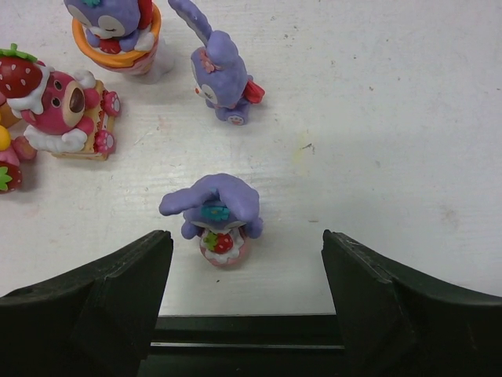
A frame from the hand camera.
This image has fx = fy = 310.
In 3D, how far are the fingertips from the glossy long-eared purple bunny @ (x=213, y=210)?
1.9 centimetres
